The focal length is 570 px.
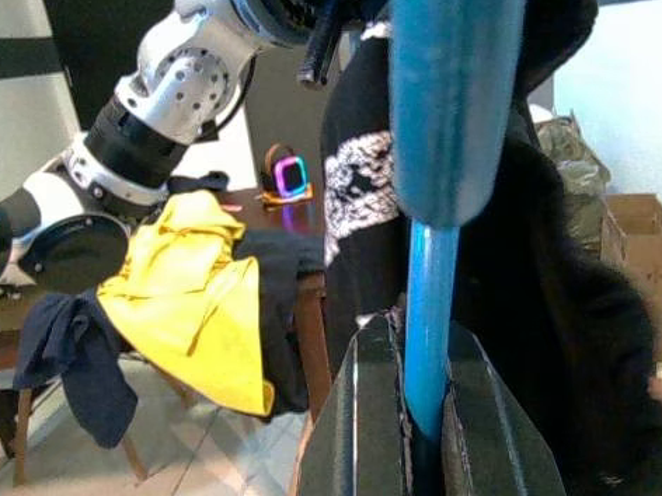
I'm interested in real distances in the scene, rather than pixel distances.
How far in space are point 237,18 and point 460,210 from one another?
28.4 cm

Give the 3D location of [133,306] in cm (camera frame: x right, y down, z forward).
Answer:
(-30.4, 9.0, 88.3)

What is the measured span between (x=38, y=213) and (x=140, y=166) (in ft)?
0.22

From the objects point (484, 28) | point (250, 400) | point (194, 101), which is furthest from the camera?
point (250, 400)

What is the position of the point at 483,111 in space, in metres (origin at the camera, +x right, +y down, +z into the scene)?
(0.016, -0.015, 0.060)

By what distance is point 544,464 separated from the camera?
0.226 feet

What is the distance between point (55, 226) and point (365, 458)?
0.33 metres

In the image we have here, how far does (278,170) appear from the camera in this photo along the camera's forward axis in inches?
45.32

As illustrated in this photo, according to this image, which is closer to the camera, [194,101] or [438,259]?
[438,259]

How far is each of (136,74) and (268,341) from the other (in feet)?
1.86

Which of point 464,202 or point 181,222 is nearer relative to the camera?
point 464,202

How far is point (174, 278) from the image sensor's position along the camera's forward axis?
88.2cm

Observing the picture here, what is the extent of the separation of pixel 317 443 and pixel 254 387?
797 millimetres

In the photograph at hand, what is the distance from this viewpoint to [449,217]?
0.07m

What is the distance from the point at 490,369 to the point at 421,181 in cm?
3.3

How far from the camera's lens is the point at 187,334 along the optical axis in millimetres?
856

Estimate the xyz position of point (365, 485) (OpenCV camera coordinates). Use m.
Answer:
(0.004, 0.027, 0.064)

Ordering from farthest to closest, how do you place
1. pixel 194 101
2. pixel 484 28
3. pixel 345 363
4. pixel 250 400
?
pixel 250 400 → pixel 194 101 → pixel 345 363 → pixel 484 28

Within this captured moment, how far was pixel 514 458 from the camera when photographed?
0.219 ft

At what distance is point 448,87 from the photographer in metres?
0.06

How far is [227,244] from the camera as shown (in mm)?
920

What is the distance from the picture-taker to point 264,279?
2.868ft

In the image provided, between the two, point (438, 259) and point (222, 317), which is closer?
point (438, 259)
